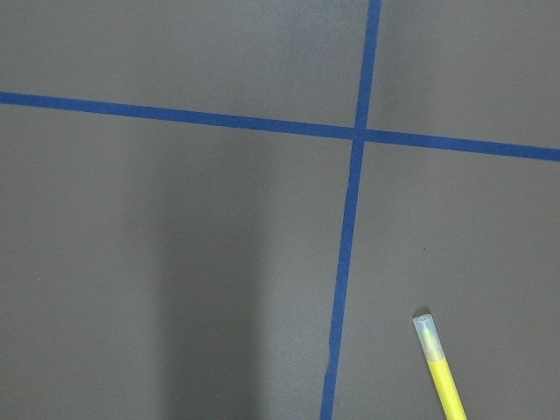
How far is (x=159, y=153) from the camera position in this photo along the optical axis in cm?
35.7

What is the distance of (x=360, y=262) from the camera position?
1.152 ft

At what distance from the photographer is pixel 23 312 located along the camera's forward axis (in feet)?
1.202

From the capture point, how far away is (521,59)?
0.339m

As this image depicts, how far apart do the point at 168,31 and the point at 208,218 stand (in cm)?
16.7

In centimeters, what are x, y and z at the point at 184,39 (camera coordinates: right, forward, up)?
(-8.4, 35.3, 14.8)

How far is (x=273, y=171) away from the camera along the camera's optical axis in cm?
35.3

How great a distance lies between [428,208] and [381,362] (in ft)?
0.460

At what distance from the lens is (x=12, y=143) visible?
1.192 ft

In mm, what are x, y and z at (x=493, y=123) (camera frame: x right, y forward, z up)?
(181, 342, 72)

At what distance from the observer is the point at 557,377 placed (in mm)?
345

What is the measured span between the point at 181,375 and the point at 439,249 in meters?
0.253

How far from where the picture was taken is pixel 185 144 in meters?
0.356

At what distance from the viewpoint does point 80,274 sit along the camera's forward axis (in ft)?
1.192

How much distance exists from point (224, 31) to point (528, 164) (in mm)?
284

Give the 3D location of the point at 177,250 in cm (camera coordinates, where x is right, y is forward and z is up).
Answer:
(-9.2, 35.9, -3.7)

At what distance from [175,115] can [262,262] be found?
0.494 feet

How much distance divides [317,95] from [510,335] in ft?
0.870
